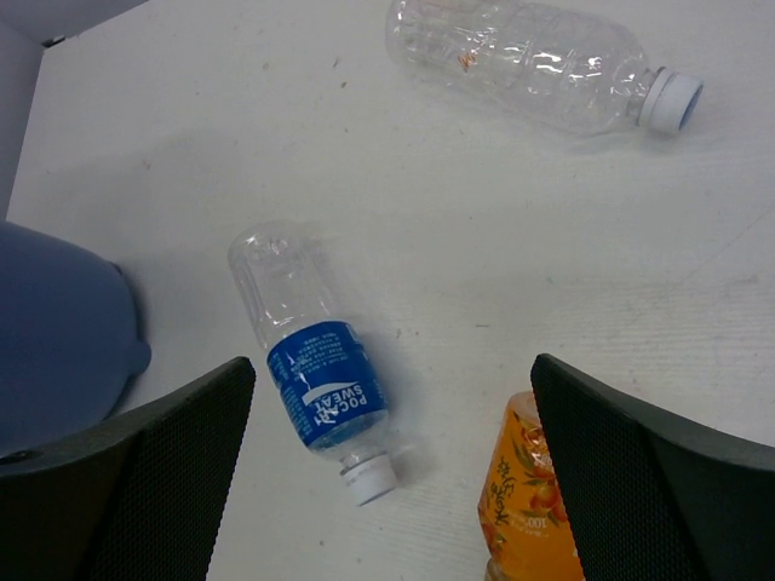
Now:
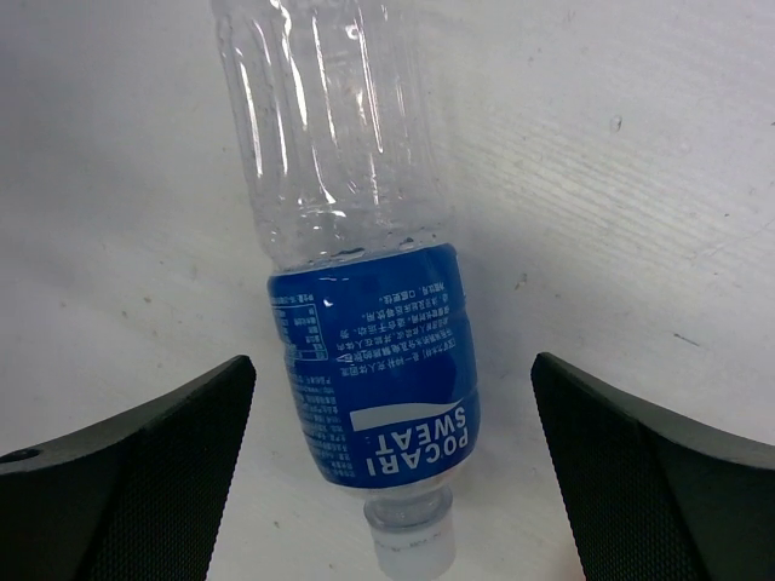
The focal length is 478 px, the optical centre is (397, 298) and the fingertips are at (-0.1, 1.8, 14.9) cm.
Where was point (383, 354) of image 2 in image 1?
[309, 366]
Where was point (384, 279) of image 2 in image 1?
[303, 335]
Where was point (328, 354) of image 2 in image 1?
[288, 375]
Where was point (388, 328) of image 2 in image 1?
[309, 354]
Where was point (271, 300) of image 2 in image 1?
[268, 368]
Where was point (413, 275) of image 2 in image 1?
[317, 331]
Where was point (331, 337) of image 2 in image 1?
[287, 366]
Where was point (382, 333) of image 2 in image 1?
[307, 357]
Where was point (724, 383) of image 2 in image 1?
[509, 338]
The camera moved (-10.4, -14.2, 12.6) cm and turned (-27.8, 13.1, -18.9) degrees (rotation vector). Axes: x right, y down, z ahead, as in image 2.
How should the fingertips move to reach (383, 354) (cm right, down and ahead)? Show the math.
Same point in image 1: (309, 366)
Lens distortion: small
Without the rotation = (309, 366) rotated by (27.8, -13.1, 18.9) degrees = (200, 67)
Shift in y = 67 - 354 = -287 px
Pixels from centre = 67 - 298 = -231 px
Depth = (focal length × move down - pixels from centre × move ahead) / shift = (478 × (-14.2) - (-231) × 12.6) / (-287) = (-6787.6 - (-2910.6)) / (-287) = -3877 / (-287) = 13.5 cm
Right of the camera = (x - centre x) × depth / focal length = (383 - 397) × 13.5 / 478 = -0.4 cm
Down from the camera = (y - centre y) × depth / focal length = (354 - 298) × 13.5 / 478 = 1.6 cm
Offset = (right, down, depth) - fingertips = (-0.4, 1.6, 13.5) - (-0.1, 1.8, 14.9) = (-0.3, -0.2, -1.4) cm
Between the fingers? maybe
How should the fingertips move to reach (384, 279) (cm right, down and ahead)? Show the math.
Same point in image 1: (303, 335)
Lens distortion: small
Without the rotation = (303, 335) rotated by (27.8, -13.1, 18.9) degrees = (199, 26)
Shift in y = 26 - 279 = -253 px
Pixels from centre = 26 - 298 = -272 px
Depth = (focal length × move down - pixels from centre × move ahead) / shift = (478 × (-14.2) - (-272) × 12.6) / (-253) = (-6787.6 - (-3427.2)) / (-253) = -3360.4 / (-253) = 13.3 cm
Right of the camera = (x - centre x) × depth / focal length = (384 - 397) × 13.3 / 478 = -0.4 cm
Down from the camera = (y - centre y) × depth / focal length = (279 - 298) × 13.3 / 478 = -0.5 cm
Offset = (right, down, depth) - fingertips = (-0.4, -0.5, 13.3) - (-0.1, 1.8, 14.9) = (-0.3, -2.3, -1.6) cm
Between the fingers? no
